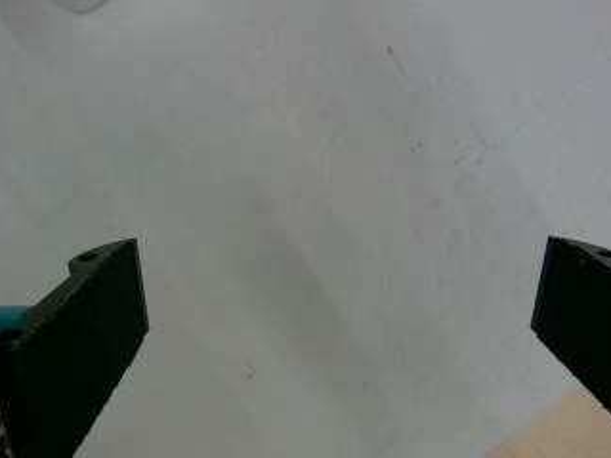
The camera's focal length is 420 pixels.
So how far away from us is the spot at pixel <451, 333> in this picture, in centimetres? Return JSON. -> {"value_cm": 19.8}
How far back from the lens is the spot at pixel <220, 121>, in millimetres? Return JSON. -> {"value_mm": 181}
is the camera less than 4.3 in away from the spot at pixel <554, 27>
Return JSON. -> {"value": false}
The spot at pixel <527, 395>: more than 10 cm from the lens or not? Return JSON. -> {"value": true}
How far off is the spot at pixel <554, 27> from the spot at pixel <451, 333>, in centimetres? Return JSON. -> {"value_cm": 15.0}
